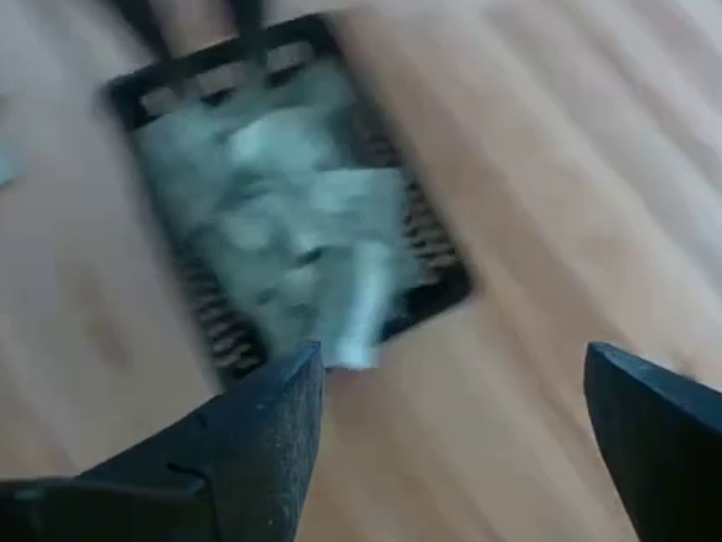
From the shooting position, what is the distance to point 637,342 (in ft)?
0.90

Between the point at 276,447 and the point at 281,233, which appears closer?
the point at 276,447

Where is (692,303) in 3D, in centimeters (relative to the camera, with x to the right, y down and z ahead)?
(18.2, 1.8, 28.2)

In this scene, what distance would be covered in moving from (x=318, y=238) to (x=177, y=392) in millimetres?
100

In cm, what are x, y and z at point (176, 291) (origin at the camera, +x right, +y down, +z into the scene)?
(-9.0, 1.0, 27.7)

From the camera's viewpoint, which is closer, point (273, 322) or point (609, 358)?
point (609, 358)

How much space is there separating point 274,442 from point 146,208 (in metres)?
0.24

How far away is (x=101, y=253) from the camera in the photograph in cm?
28.2

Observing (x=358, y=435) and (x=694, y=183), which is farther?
(x=694, y=183)

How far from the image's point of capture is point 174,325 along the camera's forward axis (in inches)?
10.75

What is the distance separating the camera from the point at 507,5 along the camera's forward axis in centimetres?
33.4

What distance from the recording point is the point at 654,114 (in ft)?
1.03

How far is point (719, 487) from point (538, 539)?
21.3 centimetres

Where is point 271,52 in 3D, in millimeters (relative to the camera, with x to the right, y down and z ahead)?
(-42, -103, 261)

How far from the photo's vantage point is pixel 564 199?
11.73 inches

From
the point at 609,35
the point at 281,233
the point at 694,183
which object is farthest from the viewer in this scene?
the point at 609,35

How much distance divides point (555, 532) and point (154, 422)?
194 mm

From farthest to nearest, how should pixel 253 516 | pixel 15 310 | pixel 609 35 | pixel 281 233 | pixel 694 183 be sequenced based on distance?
pixel 609 35 > pixel 694 183 > pixel 15 310 > pixel 281 233 > pixel 253 516

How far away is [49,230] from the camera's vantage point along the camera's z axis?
28.4 cm

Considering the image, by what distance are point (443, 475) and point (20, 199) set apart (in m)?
0.25

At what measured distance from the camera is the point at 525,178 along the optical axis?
30.1cm

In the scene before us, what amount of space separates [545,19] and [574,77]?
4.4cm

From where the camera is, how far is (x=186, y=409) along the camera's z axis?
0.26 metres
